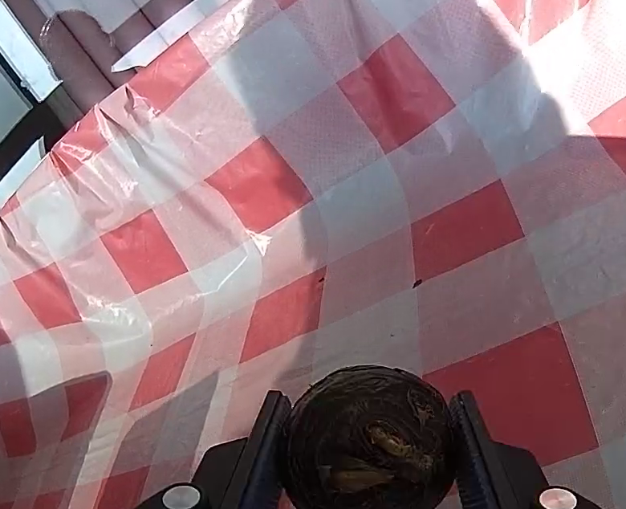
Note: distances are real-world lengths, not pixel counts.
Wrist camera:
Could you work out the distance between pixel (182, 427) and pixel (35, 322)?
Straight-line distance, pixel (182, 427) to pixel (35, 322): 22.9 centimetres.
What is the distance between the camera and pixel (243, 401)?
The distance between the lens and pixel (243, 401) is 24.8 centimetres.
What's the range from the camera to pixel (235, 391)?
The image puts pixel (235, 391) at a depth of 26.0 centimetres.
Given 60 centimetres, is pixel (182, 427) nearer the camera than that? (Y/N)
Y
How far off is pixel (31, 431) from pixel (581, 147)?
Pixel (31, 431) lies at a distance from pixel (581, 147) of about 50.9 centimetres.
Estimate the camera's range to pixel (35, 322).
From the lens, pixel (35, 322) is about 40.1 centimetres away.
